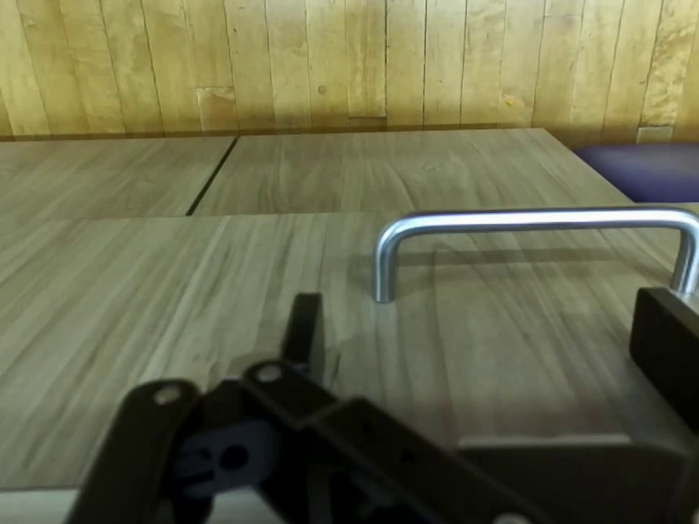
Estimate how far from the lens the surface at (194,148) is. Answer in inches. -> roughly 30.1 inches
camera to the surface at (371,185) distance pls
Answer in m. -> roughly 0.615 meters
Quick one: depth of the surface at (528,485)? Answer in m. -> roughly 0.084 meters
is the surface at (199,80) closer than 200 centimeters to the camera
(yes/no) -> yes
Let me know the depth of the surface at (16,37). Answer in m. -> roughly 0.838 meters
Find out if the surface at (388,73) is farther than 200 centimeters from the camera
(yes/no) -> no
